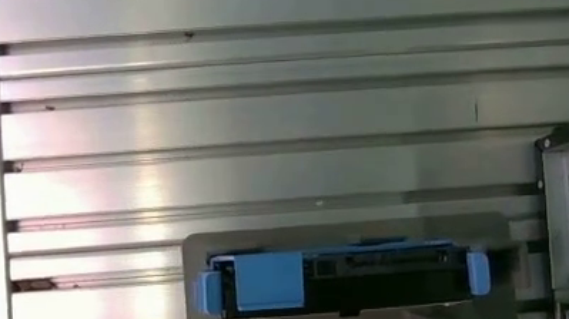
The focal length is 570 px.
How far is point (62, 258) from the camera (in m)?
0.377
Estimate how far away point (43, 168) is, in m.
0.381
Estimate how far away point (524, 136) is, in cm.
38.6
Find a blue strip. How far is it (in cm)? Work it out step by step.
Position in the image: (270, 278)
Endpoints: (236, 283), (303, 280)
Apparent size = √((303 − 236)² + (283 − 280)²) = 67 px
Actual size ≈ 2.6 cm
Distance = focal length × actual size / apparent size = 570 × 2.6 / 67 = 22.1 cm
